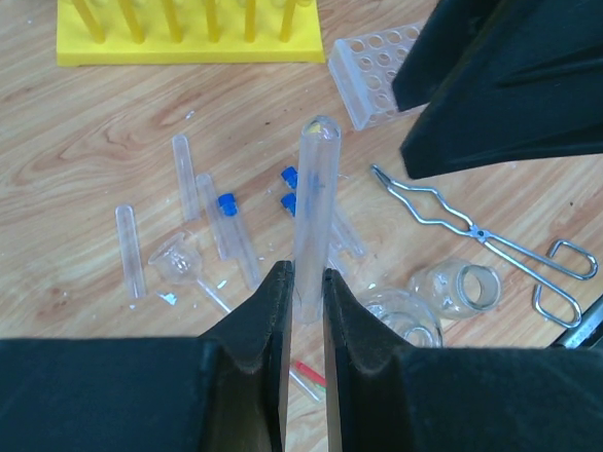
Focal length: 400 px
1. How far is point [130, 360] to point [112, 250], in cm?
About 32.0 centimetres apart.
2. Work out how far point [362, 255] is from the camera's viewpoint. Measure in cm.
Close to 34.7 centimetres.
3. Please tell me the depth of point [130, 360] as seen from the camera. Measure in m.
Close to 0.033 metres.
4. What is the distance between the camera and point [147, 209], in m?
0.334 metres, roughly.
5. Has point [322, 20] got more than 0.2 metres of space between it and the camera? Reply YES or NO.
YES
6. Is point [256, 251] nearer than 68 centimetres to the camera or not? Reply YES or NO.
YES
